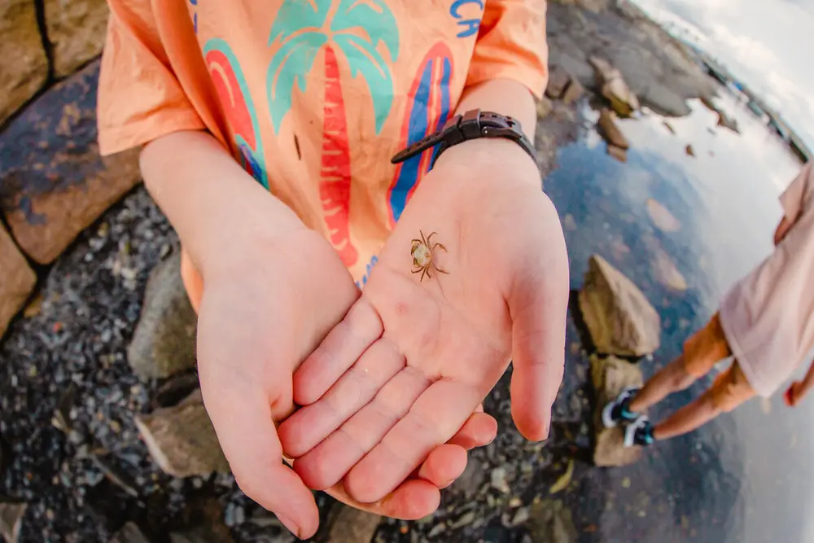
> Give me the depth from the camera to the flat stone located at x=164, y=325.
about 848 mm
